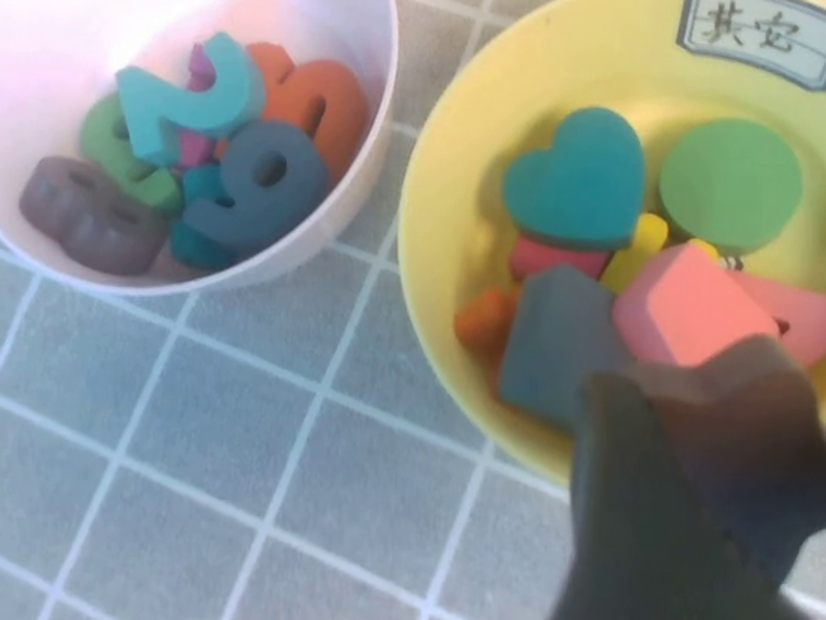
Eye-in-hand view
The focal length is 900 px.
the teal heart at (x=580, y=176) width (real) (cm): 3.3
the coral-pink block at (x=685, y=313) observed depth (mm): 201
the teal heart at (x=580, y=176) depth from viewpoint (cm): 22.3
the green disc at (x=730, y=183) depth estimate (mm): 227
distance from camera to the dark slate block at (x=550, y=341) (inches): 8.0
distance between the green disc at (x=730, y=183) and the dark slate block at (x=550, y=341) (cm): 6.6
